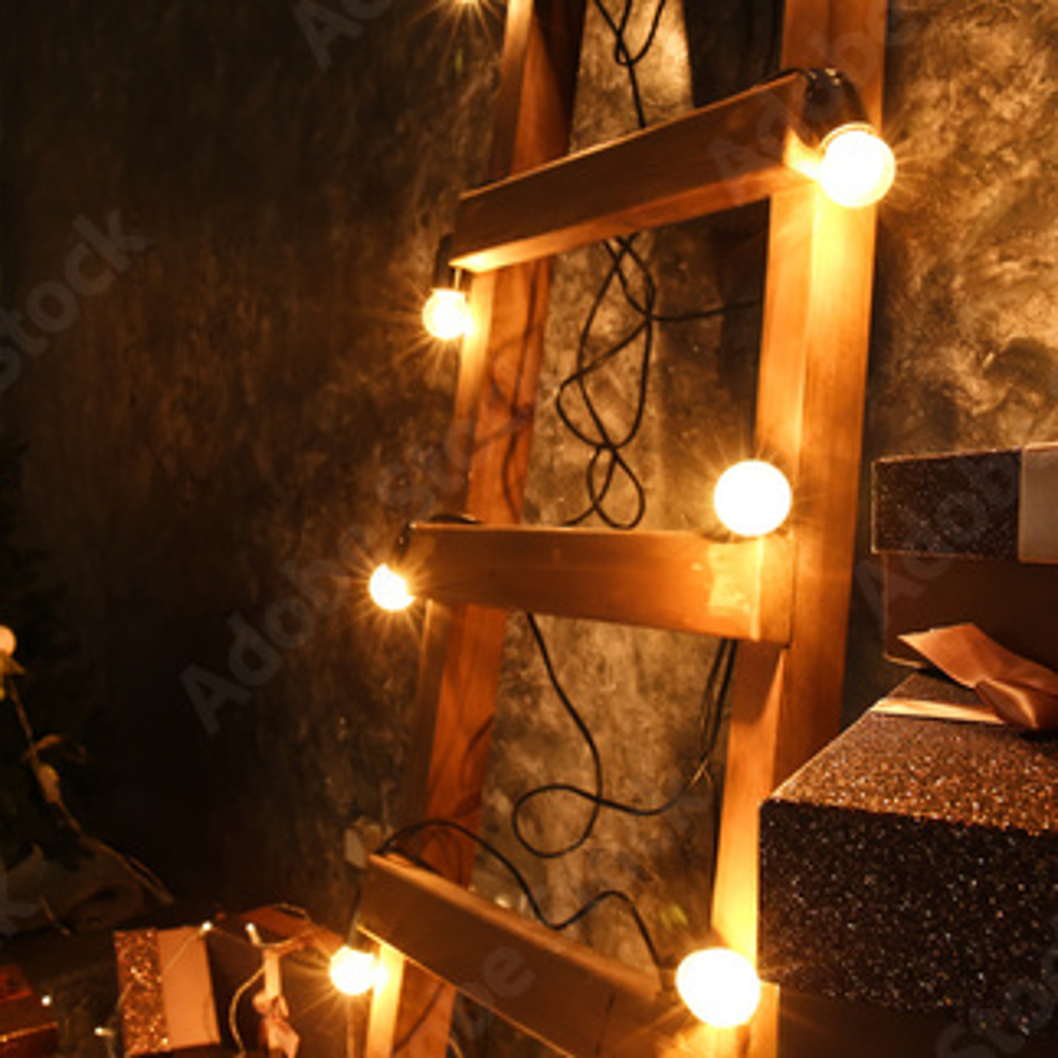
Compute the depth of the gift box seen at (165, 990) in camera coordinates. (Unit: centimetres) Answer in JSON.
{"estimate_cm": 124.6}
